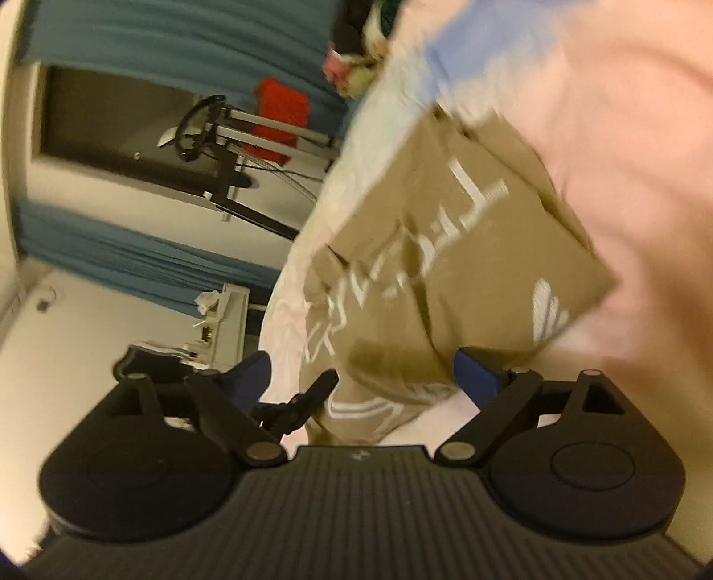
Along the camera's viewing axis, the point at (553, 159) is 0.15m out.
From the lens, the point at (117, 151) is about 1.53m away.
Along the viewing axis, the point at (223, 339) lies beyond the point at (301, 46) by 0.41m.
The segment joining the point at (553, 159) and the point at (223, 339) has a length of 1.70m.
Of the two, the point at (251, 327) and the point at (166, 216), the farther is the point at (251, 327).
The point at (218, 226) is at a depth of 1.86m.
